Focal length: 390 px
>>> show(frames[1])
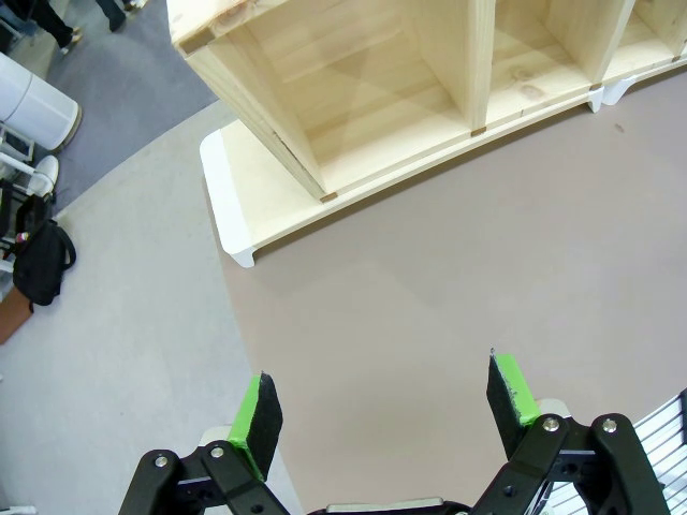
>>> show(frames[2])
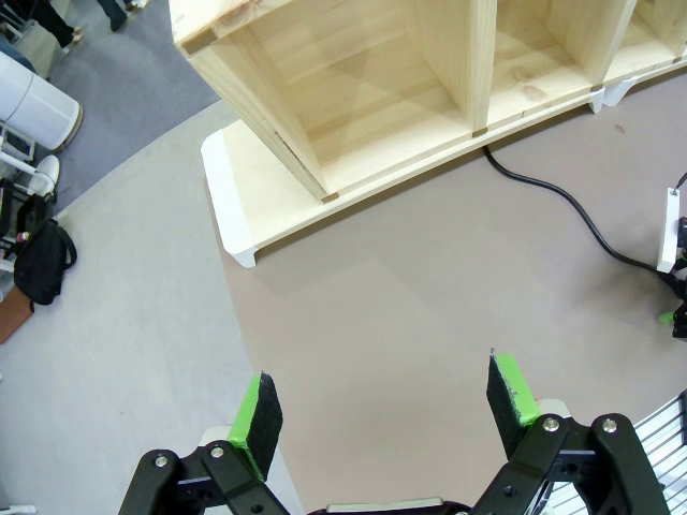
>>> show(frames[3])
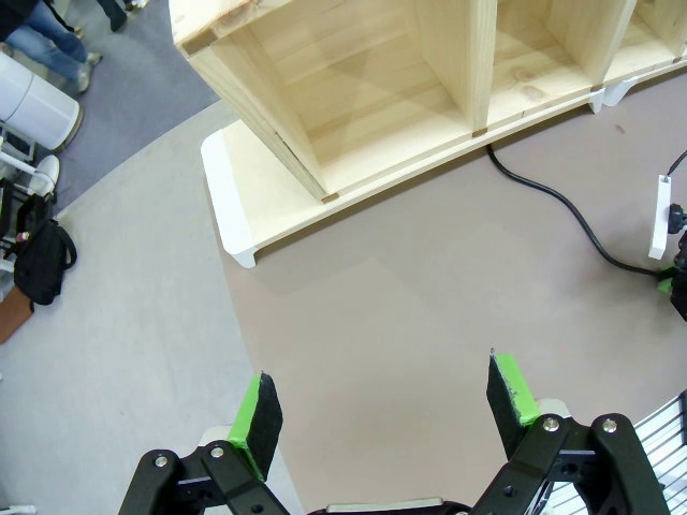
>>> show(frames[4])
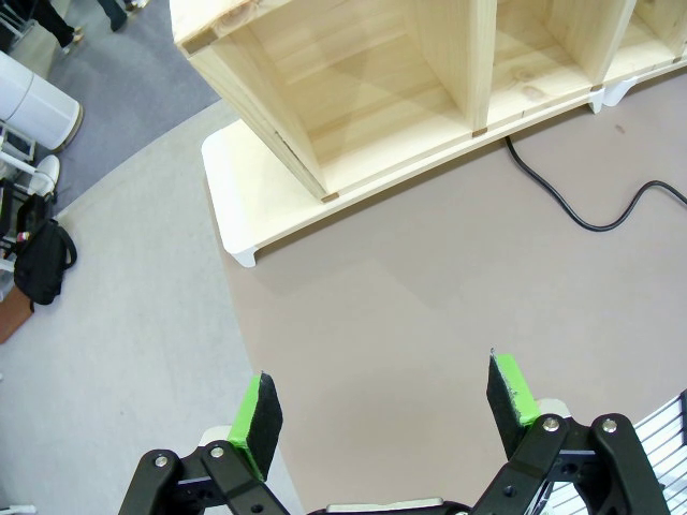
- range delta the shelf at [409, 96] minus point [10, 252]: -47.8 inches
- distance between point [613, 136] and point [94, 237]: 79.3 inches
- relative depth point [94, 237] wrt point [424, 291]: 47.0 inches
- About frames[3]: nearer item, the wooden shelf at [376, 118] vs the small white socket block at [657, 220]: the small white socket block
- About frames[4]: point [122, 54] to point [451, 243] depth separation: 57.4 inches
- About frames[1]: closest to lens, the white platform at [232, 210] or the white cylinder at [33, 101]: the white platform
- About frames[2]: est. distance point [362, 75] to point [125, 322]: 59.5 inches
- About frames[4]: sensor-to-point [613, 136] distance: 16.8 inches
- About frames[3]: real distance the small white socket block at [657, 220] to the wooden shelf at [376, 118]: 12.9 inches
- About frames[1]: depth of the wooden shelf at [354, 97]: 17.9 inches
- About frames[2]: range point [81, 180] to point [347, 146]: 78.3 inches
